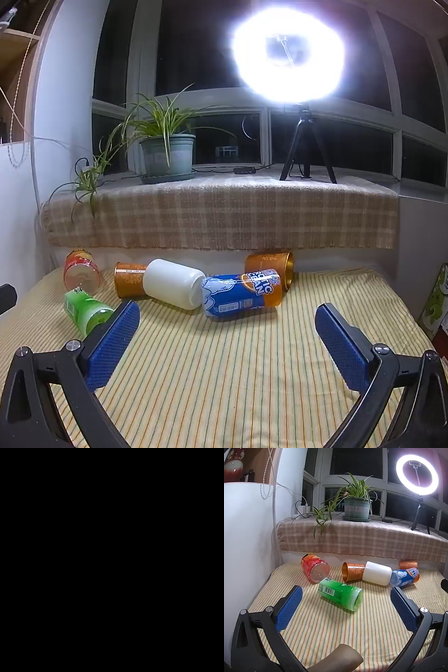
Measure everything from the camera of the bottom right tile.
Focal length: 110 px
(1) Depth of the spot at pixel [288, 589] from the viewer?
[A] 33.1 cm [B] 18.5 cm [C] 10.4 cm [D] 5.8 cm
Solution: [A] 33.1 cm
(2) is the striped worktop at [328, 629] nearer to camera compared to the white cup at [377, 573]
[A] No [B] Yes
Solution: [B] Yes
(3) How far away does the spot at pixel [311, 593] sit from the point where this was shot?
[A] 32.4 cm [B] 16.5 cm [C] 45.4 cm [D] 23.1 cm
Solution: [A] 32.4 cm
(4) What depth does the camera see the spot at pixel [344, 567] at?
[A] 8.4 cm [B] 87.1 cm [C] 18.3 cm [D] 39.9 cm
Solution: [D] 39.9 cm
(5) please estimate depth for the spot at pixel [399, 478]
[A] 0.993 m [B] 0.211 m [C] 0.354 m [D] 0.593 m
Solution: [C] 0.354 m
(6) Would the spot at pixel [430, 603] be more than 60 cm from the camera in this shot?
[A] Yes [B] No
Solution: [B] No
